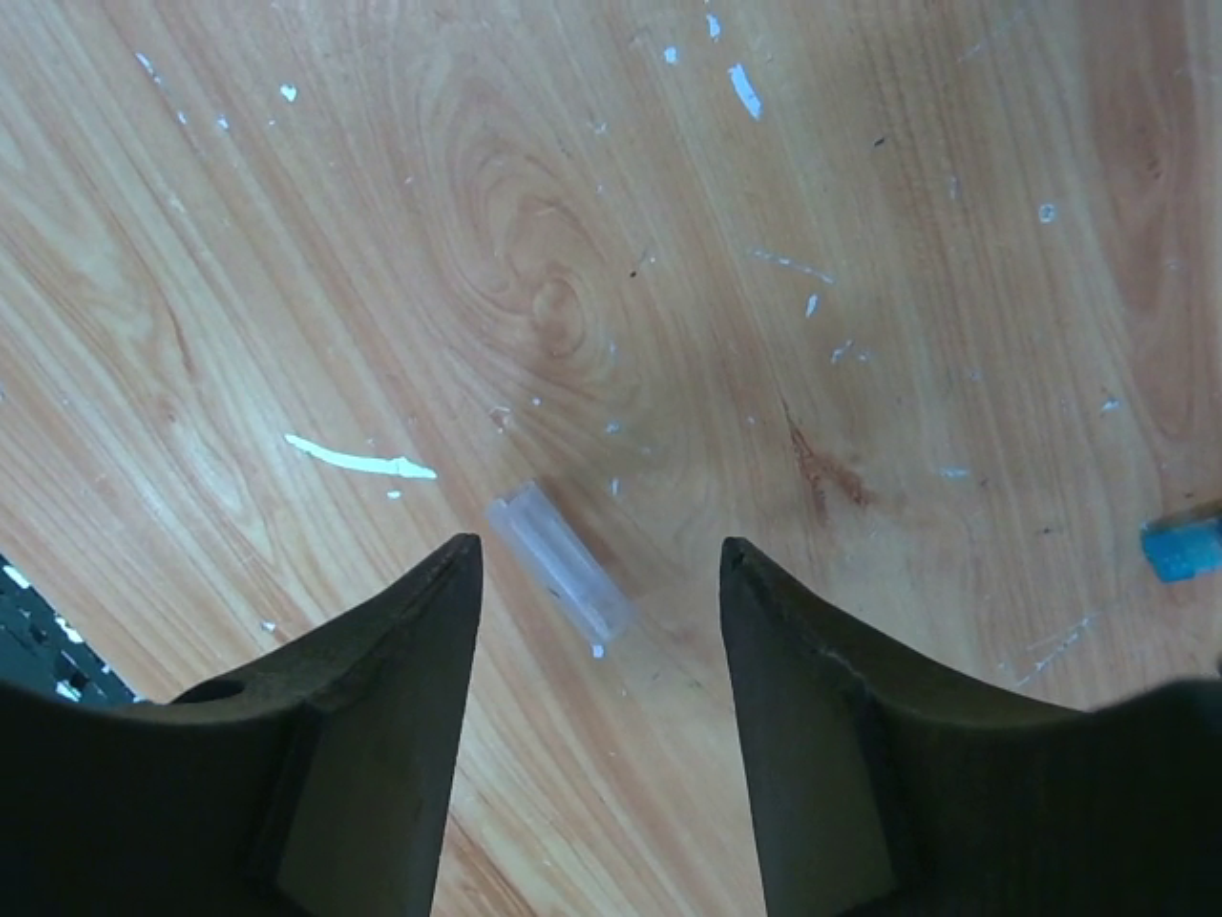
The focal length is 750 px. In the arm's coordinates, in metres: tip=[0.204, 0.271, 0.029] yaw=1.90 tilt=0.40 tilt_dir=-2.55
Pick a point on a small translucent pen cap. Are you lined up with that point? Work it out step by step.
Small translucent pen cap: pixel (524, 516)
Going straight down, the gripper lands at: (583, 512)
Error right in the image ≈ -0.011 m
Error up in the image ≈ 0.001 m
Image right, in the arm's axes = (cos(yaw), sin(yaw)) = (cos(1.90), sin(1.90)) = (-0.323, 0.946)
Image up, in the arm's axes = (-sin(yaw), cos(yaw)) = (-0.946, -0.323)
Move = error right × image right + error up × image up = -0.011 × (-0.323, 0.946) + 0.001 × (-0.946, -0.323) = (0.003, -0.011) m
New position = tip + move = (0.204, 0.271) + (0.003, -0.011) = (0.207, 0.260) m
Length of the move = √(0.003² + (-0.011)²) = 0.011 m
Lined up (within 0.02 m)? 0.011 < 0.02, so yes
